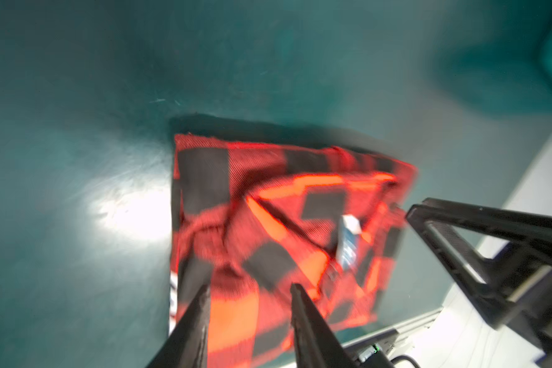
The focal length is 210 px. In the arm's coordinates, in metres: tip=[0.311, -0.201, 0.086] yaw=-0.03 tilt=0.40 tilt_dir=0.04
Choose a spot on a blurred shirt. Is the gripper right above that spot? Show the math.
Blurred shirt: pixel (262, 210)
Spot straight below the gripper: (215, 222)
Offset right in the picture ≈ 0.031 m
Offset up in the picture ≈ 0.009 m
Picture right, in the arm's axes = (cos(yaw), sin(yaw)) = (cos(-0.03), sin(-0.03)) = (1.000, -0.030)
Picture up, in the arm's axes = (-sin(yaw), cos(yaw)) = (0.030, 1.000)
Move = offset right * picture right + offset up * picture up = 0.031 * (1.000, -0.030) + 0.009 * (0.030, 1.000) = (0.031, 0.008) m
New position = tip + move = (0.311, -0.201) + (0.031, 0.008) = (0.342, -0.193) m
Distance to move = sqrt(0.031^2 + 0.008^2) = 0.032 m
Lined up (within 0.02 m)? 0.032 >= 0.02, so no
